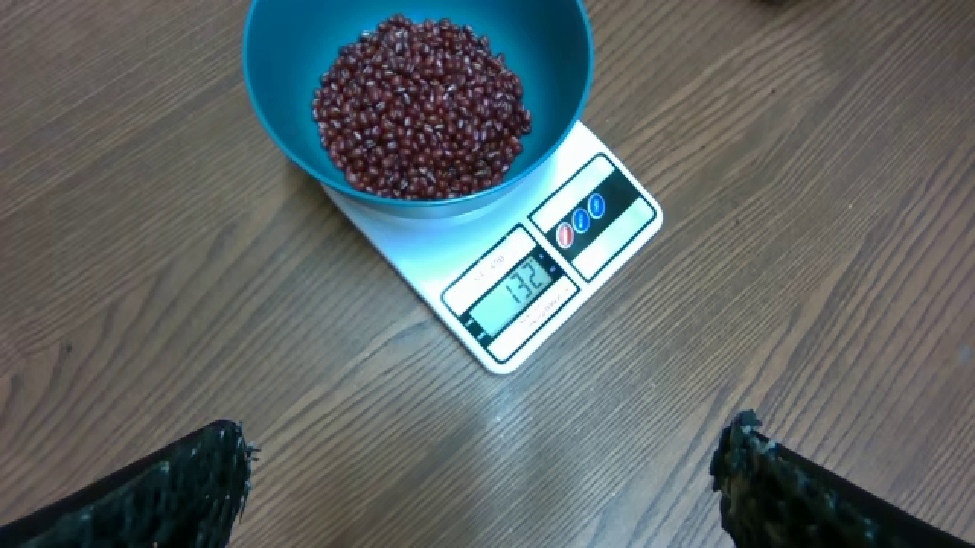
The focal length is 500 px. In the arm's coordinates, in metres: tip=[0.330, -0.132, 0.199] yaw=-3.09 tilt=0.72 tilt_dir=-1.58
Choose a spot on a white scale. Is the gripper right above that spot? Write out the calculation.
White scale: at (506, 265)
Where the gripper would land: (468, 423)
Offset right in the image ≈ 0.021 m
Offset up in the image ≈ 0.091 m
Image right, in the arm's axes = (cos(yaw), sin(yaw)) = (cos(-3.09), sin(-3.09)) = (-0.999, -0.052)
Image up, in the arm's axes = (-sin(yaw), cos(yaw)) = (0.052, -0.999)
Move = offset right × image right + offset up × image up = 0.021 × (-0.999, -0.052) + 0.091 × (0.052, -0.999) = (-0.016, -0.092) m
New position = tip + move = (0.330, -0.132) + (-0.016, -0.092) = (0.314, -0.224) m
Distance to move = √((-0.016)² + (-0.092)²) = 0.093 m
Lined up (within 0.02 m)? 0.093 ≥ 0.02, so no
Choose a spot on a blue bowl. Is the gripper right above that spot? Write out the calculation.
Blue bowl: at (299, 29)
Where the gripper would land: (468, 423)
Offset right in the image ≈ -0.097 m
Offset up in the image ≈ 0.204 m
Image right, in the arm's axes = (cos(yaw), sin(yaw)) = (cos(-3.09), sin(-3.09)) = (-0.999, -0.052)
Image up, in the arm's axes = (-sin(yaw), cos(yaw)) = (0.052, -0.999)
Move = offset right × image right + offset up × image up = -0.097 × (-0.999, -0.052) + 0.204 × (0.052, -0.999) = (0.108, -0.199) m
New position = tip + move = (0.330, -0.132) + (0.108, -0.199) = (0.438, -0.331) m
Distance to move = √(0.108² + (-0.199)²) = 0.226 m
Lined up (within 0.02 m)? 0.226 ≥ 0.02, so no
